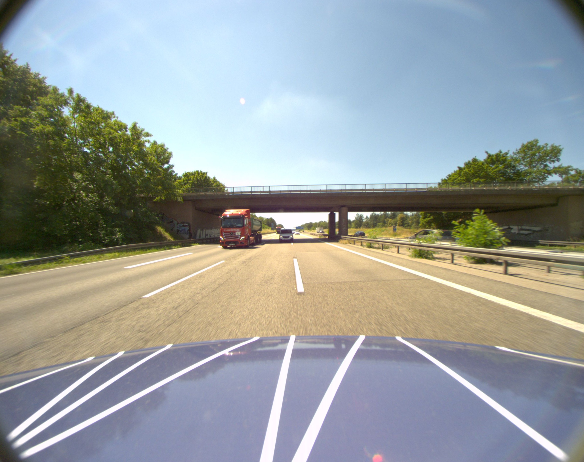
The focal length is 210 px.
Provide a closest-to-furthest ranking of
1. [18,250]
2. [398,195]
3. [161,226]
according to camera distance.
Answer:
[18,250], [161,226], [398,195]

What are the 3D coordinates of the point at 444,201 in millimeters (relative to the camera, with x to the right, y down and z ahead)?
(19357, -4046, 26282)

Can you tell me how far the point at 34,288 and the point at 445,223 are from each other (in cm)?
6614

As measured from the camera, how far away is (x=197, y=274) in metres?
8.18

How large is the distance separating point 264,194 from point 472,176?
4448 centimetres

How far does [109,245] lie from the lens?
62.8 ft

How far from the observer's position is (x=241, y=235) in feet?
61.4

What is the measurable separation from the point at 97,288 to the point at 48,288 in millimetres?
1608

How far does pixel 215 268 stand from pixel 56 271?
7.28 metres

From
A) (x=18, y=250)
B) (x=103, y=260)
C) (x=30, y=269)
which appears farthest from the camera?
(x=18, y=250)

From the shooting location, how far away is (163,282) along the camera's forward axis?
6.94 m

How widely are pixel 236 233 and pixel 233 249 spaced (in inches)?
59.8

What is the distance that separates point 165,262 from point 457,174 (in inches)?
2137

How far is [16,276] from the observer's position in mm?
8417

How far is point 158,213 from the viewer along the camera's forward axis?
29.2 meters

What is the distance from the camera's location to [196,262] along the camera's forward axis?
11.1m

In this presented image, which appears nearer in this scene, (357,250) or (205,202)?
(357,250)

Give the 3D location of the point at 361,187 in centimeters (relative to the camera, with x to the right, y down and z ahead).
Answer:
(847, -573, 2551)

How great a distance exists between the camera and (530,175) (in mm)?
35959

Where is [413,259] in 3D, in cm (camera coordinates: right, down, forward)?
(597, 128, 1017)

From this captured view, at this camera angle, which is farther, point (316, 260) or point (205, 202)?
point (205, 202)

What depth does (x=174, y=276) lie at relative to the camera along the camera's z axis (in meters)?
7.99

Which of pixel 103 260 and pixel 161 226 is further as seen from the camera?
pixel 161 226
